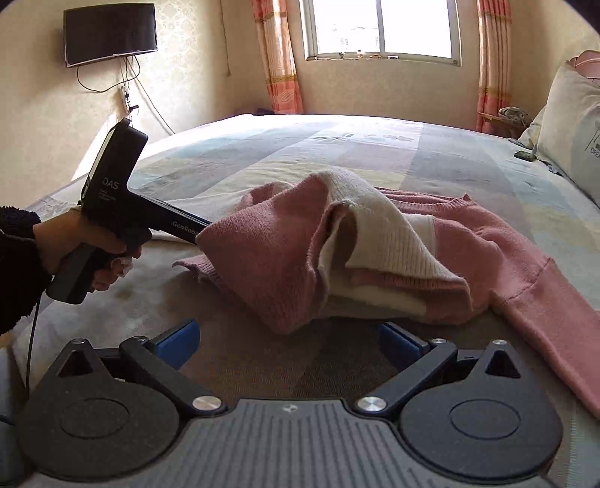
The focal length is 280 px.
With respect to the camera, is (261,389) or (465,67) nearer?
(261,389)

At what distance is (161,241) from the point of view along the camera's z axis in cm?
38.4

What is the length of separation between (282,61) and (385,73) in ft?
3.063

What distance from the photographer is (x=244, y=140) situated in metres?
0.885

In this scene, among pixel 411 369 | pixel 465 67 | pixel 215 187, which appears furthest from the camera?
pixel 465 67

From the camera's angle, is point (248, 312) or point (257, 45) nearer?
point (248, 312)

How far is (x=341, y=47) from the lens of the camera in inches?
79.93

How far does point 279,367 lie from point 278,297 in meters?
0.057

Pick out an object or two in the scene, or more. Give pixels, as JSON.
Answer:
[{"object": "TV", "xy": [109, 33]}, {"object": "window", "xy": [382, 28]}]

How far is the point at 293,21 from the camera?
1.941 meters

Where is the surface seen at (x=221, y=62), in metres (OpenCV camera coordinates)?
(-0.660, -1.849, 2.113)

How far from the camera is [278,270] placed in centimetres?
19.4

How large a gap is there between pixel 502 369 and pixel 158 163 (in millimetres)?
948

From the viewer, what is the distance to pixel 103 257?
22.3 centimetres

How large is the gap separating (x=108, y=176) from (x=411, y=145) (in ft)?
2.566

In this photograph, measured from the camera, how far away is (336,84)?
217.8 cm

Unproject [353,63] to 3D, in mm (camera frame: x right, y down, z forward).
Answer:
(554, -1728, 1997)

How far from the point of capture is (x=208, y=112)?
7.267 ft
